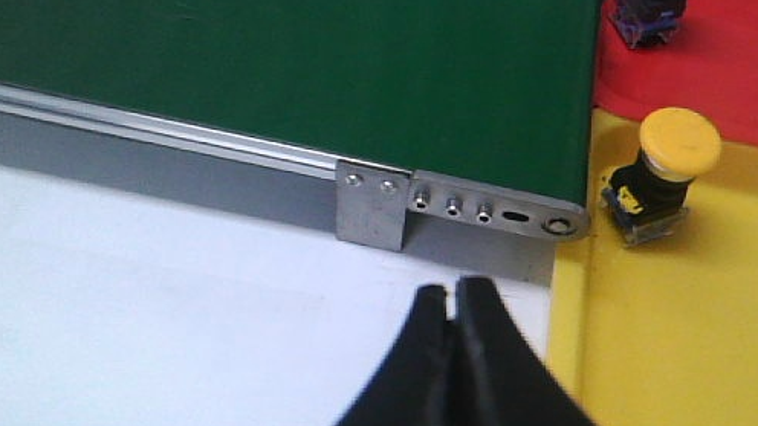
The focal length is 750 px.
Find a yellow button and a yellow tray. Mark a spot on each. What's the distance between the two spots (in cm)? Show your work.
Yellow button: at (677, 138), depth ≈ 34.6 cm
Yellow tray: at (755, 351), depth ≈ 36.8 cm
Gap across the image ≈ 11.3 cm
Depth gap = 36.8 - 34.6 = 2.2 cm
Straight-line distance = sqrt(gap across the image^2 + depth gap^2) = sqrt(11.3^2 + 2.2^2) = 11.5 cm
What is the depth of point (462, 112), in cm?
35.0
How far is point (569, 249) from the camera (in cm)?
36.0
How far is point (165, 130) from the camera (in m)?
0.33
